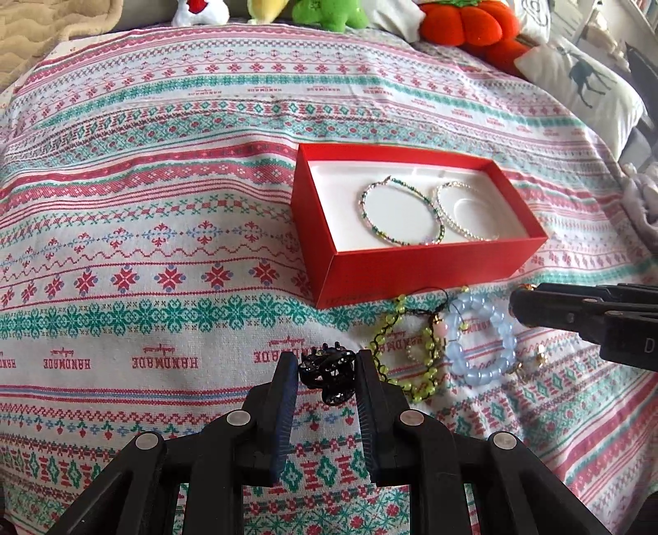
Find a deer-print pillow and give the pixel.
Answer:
(583,82)

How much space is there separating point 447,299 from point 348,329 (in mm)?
79

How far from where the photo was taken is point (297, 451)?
13.8 centimetres

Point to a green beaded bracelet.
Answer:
(401, 212)

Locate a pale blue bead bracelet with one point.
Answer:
[481,337]

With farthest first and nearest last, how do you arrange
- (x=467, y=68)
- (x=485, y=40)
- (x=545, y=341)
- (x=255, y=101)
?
(x=485, y=40)
(x=467, y=68)
(x=255, y=101)
(x=545, y=341)

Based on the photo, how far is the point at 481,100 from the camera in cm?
40.0

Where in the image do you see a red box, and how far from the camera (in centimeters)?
[411,271], 17.5 centimeters

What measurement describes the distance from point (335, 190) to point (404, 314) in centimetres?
9.4

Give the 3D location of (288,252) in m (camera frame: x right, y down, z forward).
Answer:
(-0.027, -0.016, 0.201)

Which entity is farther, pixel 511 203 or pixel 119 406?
pixel 511 203

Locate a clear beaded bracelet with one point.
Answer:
(464, 210)

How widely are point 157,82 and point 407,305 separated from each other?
0.39 meters

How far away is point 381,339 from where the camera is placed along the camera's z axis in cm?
18.5

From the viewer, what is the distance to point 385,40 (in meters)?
0.52

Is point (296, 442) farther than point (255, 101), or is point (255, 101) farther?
point (255, 101)

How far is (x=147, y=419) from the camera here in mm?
128

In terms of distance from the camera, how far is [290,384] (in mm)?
102

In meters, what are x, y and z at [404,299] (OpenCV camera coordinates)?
(0.052, 0.016, 0.201)

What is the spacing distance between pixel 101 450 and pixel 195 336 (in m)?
0.09

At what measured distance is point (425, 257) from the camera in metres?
0.17

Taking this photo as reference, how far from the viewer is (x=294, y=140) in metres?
0.26
